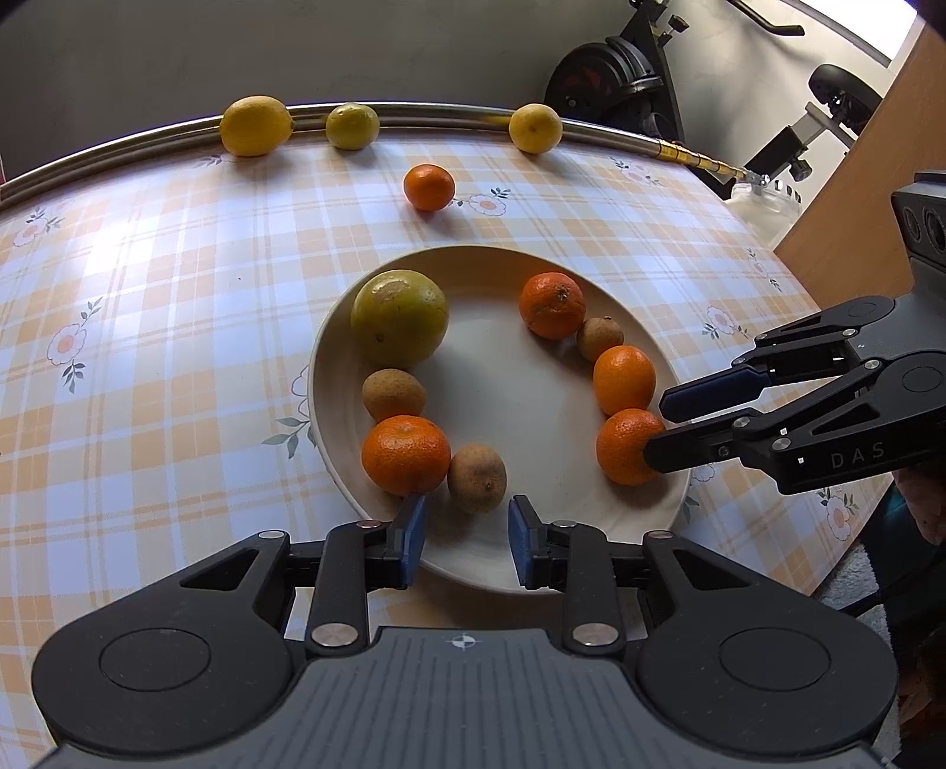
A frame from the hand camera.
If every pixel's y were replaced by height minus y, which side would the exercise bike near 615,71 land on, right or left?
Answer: right
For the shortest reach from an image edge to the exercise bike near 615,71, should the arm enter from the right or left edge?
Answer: right
